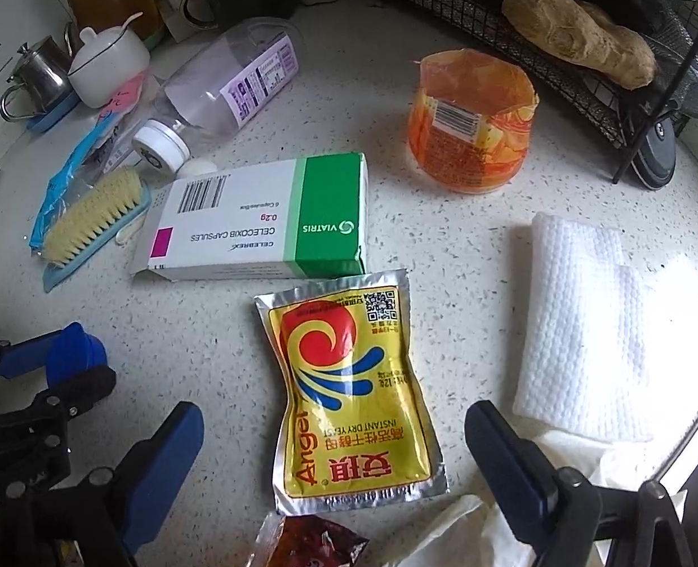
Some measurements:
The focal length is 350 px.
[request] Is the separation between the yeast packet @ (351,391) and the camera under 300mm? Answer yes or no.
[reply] Yes
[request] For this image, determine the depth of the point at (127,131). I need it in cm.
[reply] The distance between the lens and the point at (127,131) is 24cm.
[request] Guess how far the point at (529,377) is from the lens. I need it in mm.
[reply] From the lens, the point at (529,377) is about 124mm away.
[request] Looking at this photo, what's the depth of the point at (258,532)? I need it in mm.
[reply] Measured from the camera, the point at (258,532) is 121mm away.
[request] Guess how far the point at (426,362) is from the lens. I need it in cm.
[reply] The camera is separated from the point at (426,362) by 14cm.
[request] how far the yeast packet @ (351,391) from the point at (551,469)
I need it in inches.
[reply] Measured point to point, the yeast packet @ (351,391) and the point at (551,469) are 3in apart.
